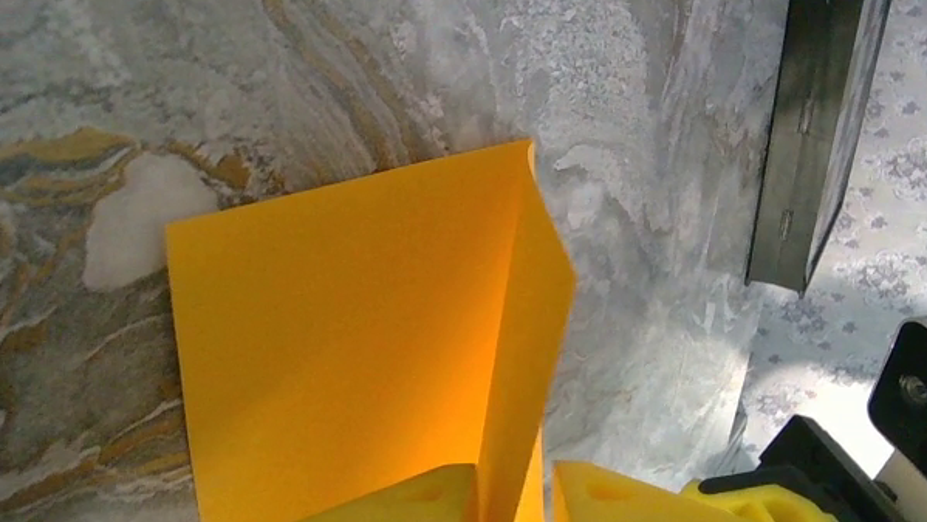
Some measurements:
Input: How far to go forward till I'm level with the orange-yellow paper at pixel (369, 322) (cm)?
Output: 3.1 cm
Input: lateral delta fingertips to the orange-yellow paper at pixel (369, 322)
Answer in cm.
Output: 2.7 cm to the left
